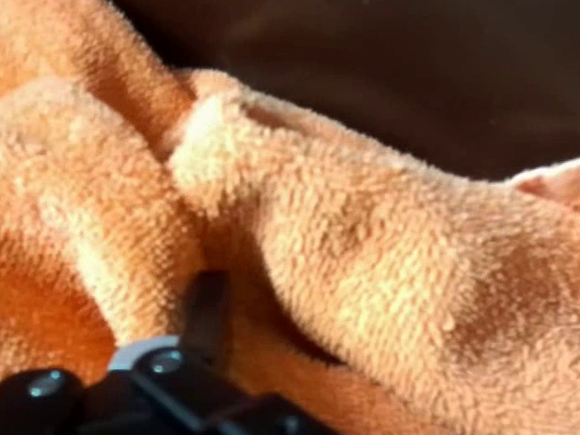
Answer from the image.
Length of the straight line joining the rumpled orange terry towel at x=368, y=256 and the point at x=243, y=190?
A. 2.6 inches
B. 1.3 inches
B
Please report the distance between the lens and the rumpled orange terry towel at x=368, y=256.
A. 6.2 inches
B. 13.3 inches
A
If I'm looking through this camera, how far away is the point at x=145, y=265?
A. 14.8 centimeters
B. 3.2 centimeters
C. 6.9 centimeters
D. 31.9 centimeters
A
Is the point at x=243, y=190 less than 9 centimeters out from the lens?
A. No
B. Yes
A
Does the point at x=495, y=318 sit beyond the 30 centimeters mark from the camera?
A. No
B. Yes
A
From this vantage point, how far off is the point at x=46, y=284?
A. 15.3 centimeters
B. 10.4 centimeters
A
